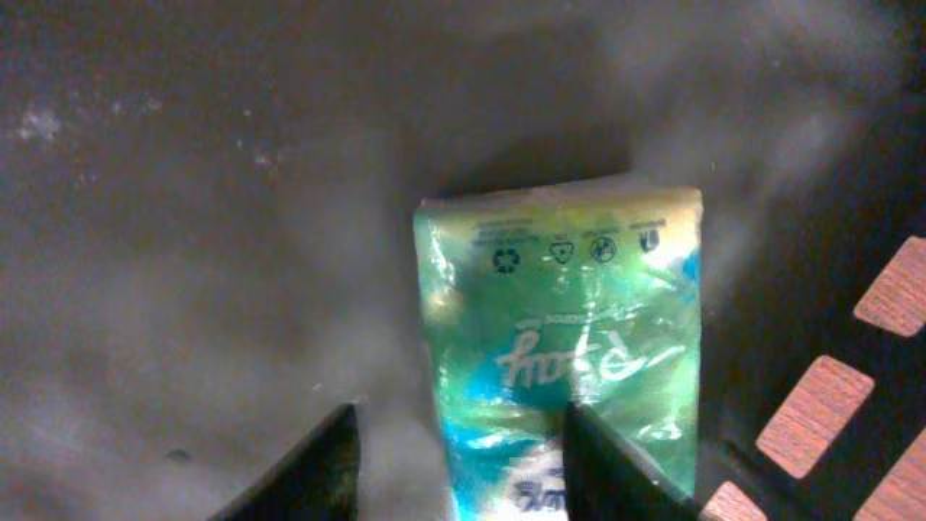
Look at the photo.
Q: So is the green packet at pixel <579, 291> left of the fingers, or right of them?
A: In the photo, the green packet at pixel <579, 291> is found to the right of the gripper.
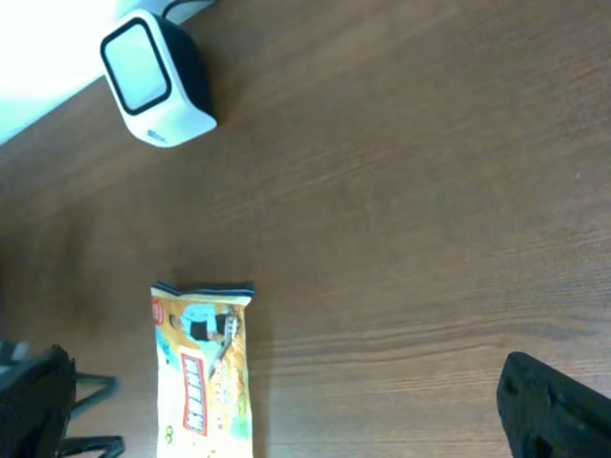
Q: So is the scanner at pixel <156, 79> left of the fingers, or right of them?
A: In the photo, the scanner at pixel <156, 79> is found to the left of the gripper.
